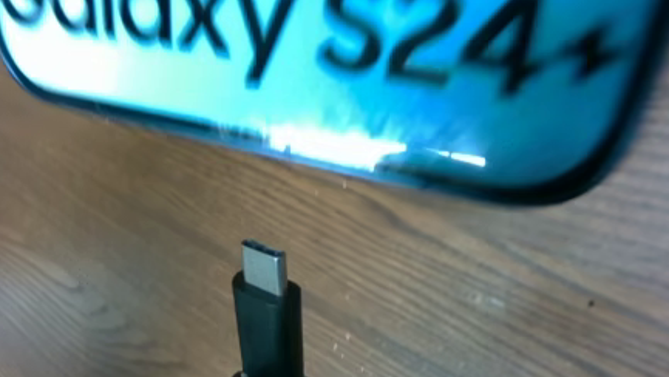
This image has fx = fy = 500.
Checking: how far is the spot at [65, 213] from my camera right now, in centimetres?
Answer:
About 42.9 centimetres
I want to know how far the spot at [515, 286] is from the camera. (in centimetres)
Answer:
About 25.1 centimetres
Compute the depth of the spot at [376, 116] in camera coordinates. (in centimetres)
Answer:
About 4.7 centimetres
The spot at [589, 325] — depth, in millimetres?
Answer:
About 235 millimetres
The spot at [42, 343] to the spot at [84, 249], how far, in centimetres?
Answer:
About 10.6 centimetres
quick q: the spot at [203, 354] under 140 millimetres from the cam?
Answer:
Nope
